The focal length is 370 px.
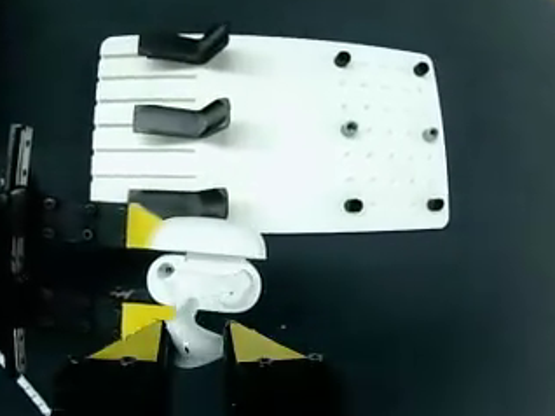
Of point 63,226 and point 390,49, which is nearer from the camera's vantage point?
point 63,226

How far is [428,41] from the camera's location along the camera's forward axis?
1.062 feet

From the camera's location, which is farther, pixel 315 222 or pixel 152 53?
pixel 315 222

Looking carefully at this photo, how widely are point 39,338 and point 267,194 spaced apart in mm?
223

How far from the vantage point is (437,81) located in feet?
1.06

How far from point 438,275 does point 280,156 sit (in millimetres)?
182

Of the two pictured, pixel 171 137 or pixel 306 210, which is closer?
pixel 171 137

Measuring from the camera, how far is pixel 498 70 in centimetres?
34.3

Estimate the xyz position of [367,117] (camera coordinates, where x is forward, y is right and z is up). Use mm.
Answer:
(295, 77, 73)

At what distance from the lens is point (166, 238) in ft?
0.50

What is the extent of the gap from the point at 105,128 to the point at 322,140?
0.17 meters

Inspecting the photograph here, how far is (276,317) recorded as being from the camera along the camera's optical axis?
28.3cm

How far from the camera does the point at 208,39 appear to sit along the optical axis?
0.24 metres

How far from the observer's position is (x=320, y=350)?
28.9 cm

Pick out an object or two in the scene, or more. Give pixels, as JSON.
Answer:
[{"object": "small white earbud", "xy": [191, 339]}]

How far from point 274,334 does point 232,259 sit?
149mm

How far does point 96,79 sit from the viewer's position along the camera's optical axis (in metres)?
0.26

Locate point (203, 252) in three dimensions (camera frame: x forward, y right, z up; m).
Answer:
(0.154, -0.031, -0.019)
